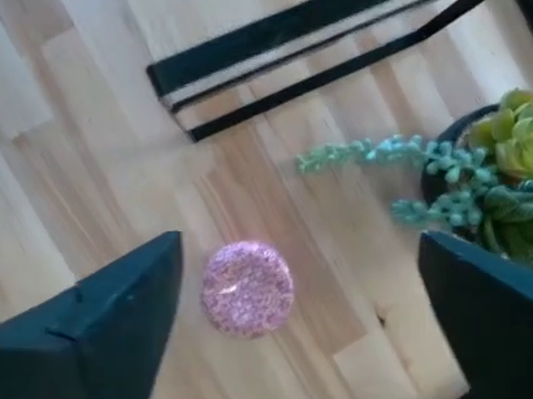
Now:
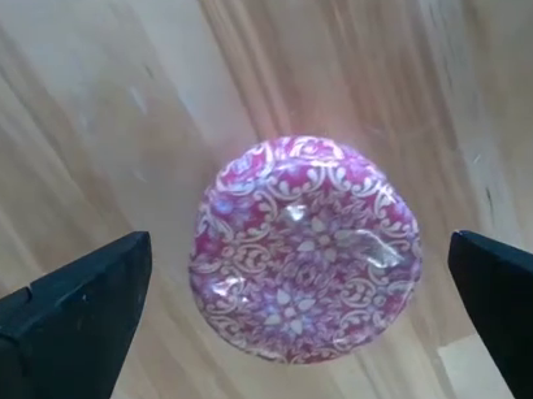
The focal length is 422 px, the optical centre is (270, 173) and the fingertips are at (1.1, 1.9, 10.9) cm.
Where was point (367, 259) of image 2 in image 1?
[270, 284]
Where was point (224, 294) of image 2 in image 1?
[215, 304]
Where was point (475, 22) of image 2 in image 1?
[310, 192]
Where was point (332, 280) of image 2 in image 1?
[258, 294]
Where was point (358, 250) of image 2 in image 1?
[266, 280]
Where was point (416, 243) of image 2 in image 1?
[288, 276]
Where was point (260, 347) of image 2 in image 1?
[230, 330]
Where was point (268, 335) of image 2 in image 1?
[234, 323]
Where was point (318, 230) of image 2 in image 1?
[249, 273]
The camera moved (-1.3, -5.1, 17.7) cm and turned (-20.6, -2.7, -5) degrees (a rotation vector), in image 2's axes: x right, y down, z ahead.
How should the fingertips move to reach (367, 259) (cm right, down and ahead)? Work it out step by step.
Same point in image 1: (270, 284)
Lens distortion: small
With the camera's turn undone = (270, 284) rotated by (20.6, 2.7, 5) degrees = (287, 130)
Parallax in y = 130 − 259 = -129 px
Pixels from centre = 130 − 173 = -43 px
Depth = (focal length × move down − pixels from centre × move ahead) / parallax = (422 × (-5.1) − (-43) × 17.7) / (-129) = (-2152.2 − (-761.1)) / (-129) = -1391.1 / (-129) = 10.8 cm
Right of the camera = (x − centre x) × depth / focal length = (367 − 270) × 10.8 / 422 = 2.5 cm
Down from the camera = (y − centre y) × depth / focal length = (259 − 173) × 10.8 / 422 = 2.2 cm
From the fingertips = (right, down, depth) − fingertips = (2.5, 2.2, 10.8) − (1.1, 1.9, 10.9) = (1.4, 0.3, -0.1) cm
Between the fingers? yes
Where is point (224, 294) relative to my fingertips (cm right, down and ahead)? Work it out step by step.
Same point in image 1: (215, 304)
Lens distortion: small
With the camera's turn undone = (215, 304) rotated by (20.6, 2.7, 5) degrees = (233, 144)
Parallax in y = 144 − 294 = -150 px
Pixels from centre = 144 − 173 = -29 px
Depth = (focal length × move down − pixels from centre × move ahead) / parallax = (422 × (-5.1) − (-29) × 17.7) / (-150) = (-2152.2 − (-513.3)) / (-150) = -1638.9 / (-150) = 10.9 cm
Right of the camera = (x − centre x) × depth / focal length = (224 − 270) × 10.9 / 422 = -1.2 cm
Down from the camera = (y − centre y) × depth / focal length = (294 − 173) × 10.9 / 422 = 3.1 cm
From the fingertips = (right, down, depth) − fingertips = (-1.2, 3.1, 10.9) − (1.1, 1.9, 10.9) = (-2.3, 1.2, 0.0) cm
Between the fingers? maybe
